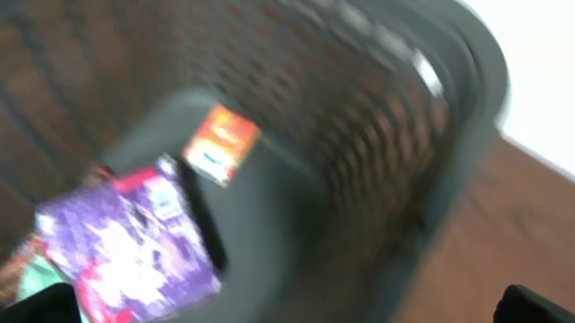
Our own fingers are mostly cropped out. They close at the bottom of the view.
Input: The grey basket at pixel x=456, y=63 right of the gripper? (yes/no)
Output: Yes
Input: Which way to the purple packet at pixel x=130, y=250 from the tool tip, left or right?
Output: I'd say left.
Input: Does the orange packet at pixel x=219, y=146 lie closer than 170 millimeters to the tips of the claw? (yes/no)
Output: No
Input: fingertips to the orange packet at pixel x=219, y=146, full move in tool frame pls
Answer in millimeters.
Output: It's 73 millimeters to the left, 126 millimeters down and 357 millimeters forward in the gripper's frame.
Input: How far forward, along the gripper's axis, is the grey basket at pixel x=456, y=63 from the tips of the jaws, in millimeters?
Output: About 215 millimeters.
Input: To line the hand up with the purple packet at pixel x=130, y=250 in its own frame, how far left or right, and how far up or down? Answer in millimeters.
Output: The alignment correction needed for the purple packet at pixel x=130, y=250 in the gripper frame is 133 millimeters to the left and 161 millimeters down.
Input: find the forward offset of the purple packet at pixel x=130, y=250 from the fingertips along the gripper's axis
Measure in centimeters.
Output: 22.3 centimeters in the pointing direction.
